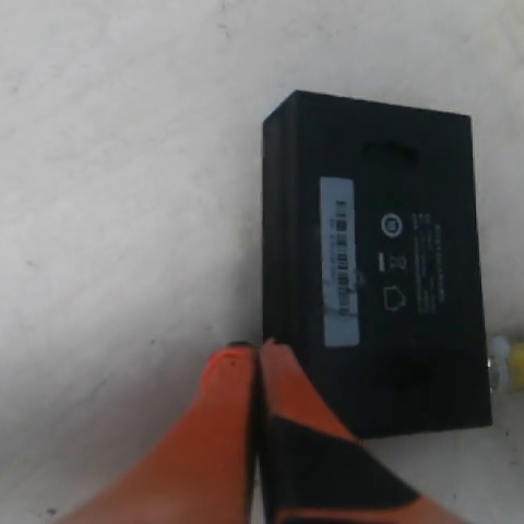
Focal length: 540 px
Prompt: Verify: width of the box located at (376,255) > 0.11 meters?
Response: No.

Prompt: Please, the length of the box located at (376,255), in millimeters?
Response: I make the box located at (376,255) about 80 millimeters.

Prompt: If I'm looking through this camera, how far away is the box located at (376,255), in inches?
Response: About 5.0 inches.

